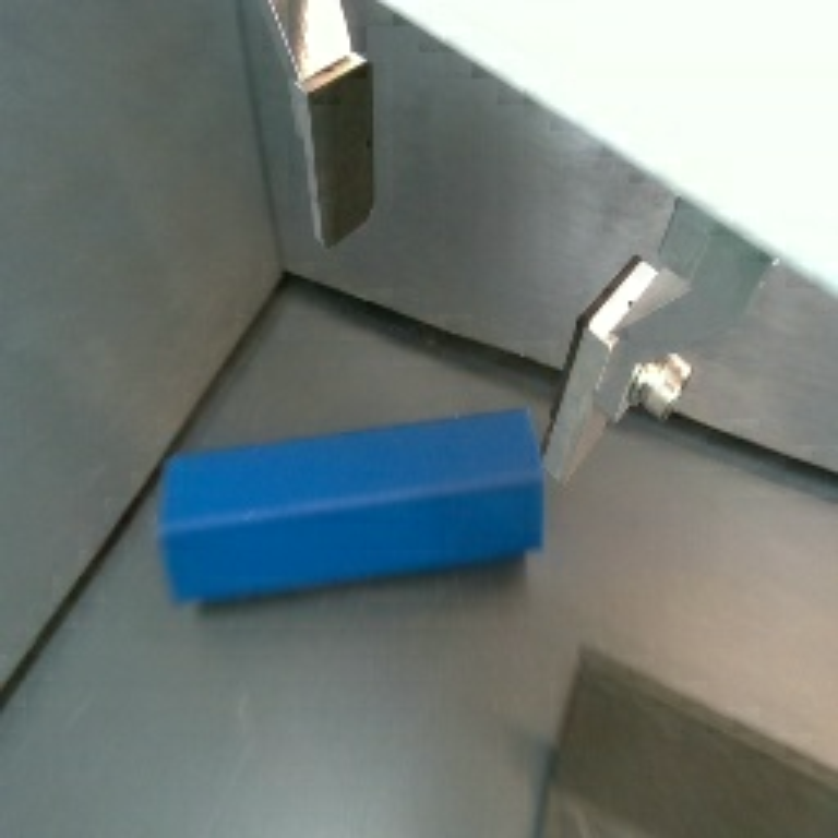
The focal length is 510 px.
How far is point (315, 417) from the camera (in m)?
0.27
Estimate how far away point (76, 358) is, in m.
0.23
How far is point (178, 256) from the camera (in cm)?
27.1
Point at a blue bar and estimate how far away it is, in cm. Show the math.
Location: (469, 489)
Endpoints: (163, 533), (542, 480)
Size in pixels = √((542 - 163)² + (533 - 480)²) = 383 px
True size ≈ 14.6 cm
Distance = focal length · true size / size in pixels = 510 · 14.6 / 383 = 19.4 cm
